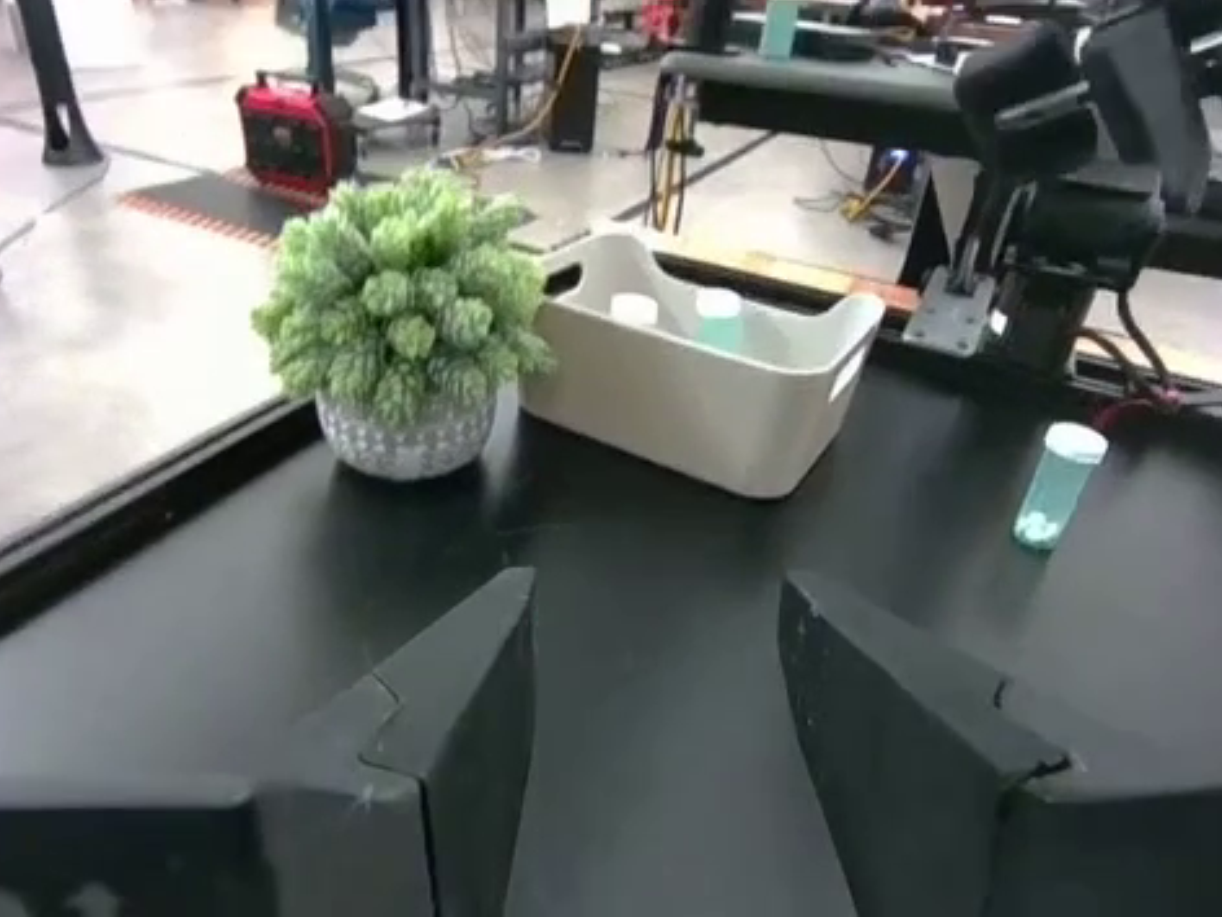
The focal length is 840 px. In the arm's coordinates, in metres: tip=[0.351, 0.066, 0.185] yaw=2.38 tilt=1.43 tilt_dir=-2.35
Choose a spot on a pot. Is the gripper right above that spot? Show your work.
Pot: at (405, 444)
Going straight down, the gripper lands: below the image
Offset right in the image ≈ -0.087 m
Offset up in the image ≈ 0.275 m
Image right, in the arm's axes = (cos(yaw), sin(yaw)) = (cos(2.38), sin(2.38)) = (-0.724, 0.690)
Image up, in the arm's axes = (-sin(yaw), cos(yaw)) = (-0.690, -0.724)
Move = offset right · image right + offset up · image up = -0.087 · (-0.724, 0.690) + 0.275 · (-0.690, -0.724) = (-0.127, -0.259) m
Goal = tip + move = (0.351, 0.066) + (-0.127, -0.259) = (0.224, -0.193) m
Length of the move = √((-0.127)² + (-0.259)²) = 0.288 m
Lined up (within 0.02 m)? 0.288 ≥ 0.02, so no
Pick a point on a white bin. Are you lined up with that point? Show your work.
White bin: at (697, 374)
Going straight down, the gripper lands: below the image
Offset right in the image ≈ 0.053 m
Offset up in the image ≈ 0.304 m
Image right, in the arm's axes = (cos(yaw), sin(yaw)) = (cos(2.38), sin(2.38)) = (-0.724, 0.690)
Image up, in the arm's axes = (-sin(yaw), cos(yaw)) = (-0.690, -0.724)
Move = offset right · image right + offset up · image up = 0.053 · (-0.724, 0.690) + 0.304 · (-0.690, -0.724) = (-0.248, -0.184) m
Goal = tip + move = (0.351, 0.066) + (-0.248, -0.184) = (0.103, -0.118) m
Length of the move = √((-0.248)² + (-0.184)²) = 0.309 m
Lined up (within 0.02 m)? 0.309 ≥ 0.02, so no
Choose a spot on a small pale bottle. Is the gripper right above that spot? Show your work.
Small pale bottle: at (1060, 483)
Going straight down, the gripper lands: below the image
Offset right in the image ≈ 0.236 m
Offset up in the image ≈ 0.270 m
Image right, in the arm's axes = (cos(yaw), sin(yaw)) = (cos(2.38), sin(2.38)) = (-0.724, 0.690)
Image up, in the arm's axes = (-sin(yaw), cos(yaw)) = (-0.690, -0.724)
Move = offset right · image right + offset up · image up = 0.236 · (-0.724, 0.690) + 0.270 · (-0.690, -0.724) = (-0.357, -0.033) m
Goal = tip + move = (0.351, 0.066) + (-0.357, -0.033) = (-0.006, 0.033) m
Length of the move = √((-0.357)² + (-0.033)²) = 0.359 m
Lined up (within 0.02 m)? 0.359 ≥ 0.02, so no
